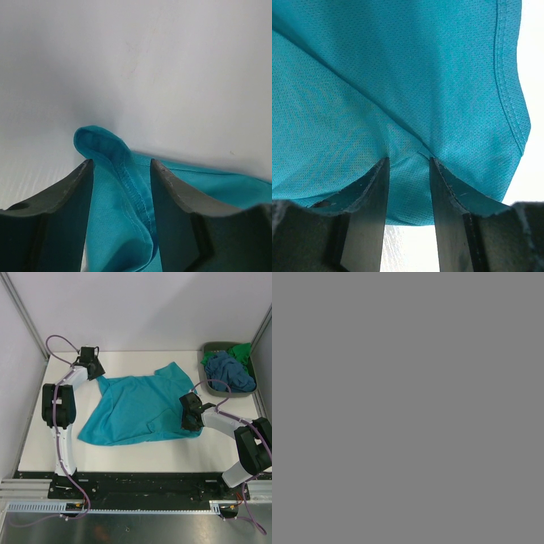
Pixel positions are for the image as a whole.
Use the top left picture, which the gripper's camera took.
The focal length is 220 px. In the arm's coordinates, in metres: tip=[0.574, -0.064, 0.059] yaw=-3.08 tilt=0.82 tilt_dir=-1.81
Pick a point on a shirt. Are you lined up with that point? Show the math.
Shirt: at (128, 193)
Spot straight below the gripper: (112, 157)
Error right in the picture ≈ 0.011 m
Error up in the picture ≈ -0.029 m
Picture right, in the arm's axes = (cos(yaw), sin(yaw)) = (cos(-3.08), sin(-3.08)) = (-0.998, -0.062)
Picture up, in the arm's axes = (-sin(yaw), cos(yaw)) = (0.062, -0.998)
Move = error right × picture right + error up × picture up = 0.011 × (-0.998, -0.062) + (-0.029) × (0.062, -0.998) = (-0.013, 0.028) m
Target = tip + move = (0.574, -0.064) + (-0.013, 0.028) = (0.561, -0.036) m
Length of the move = √((-0.013)² + 0.028²) = 0.031 m
Lined up (within 0.02 m)? 0.031 ≥ 0.02, so no
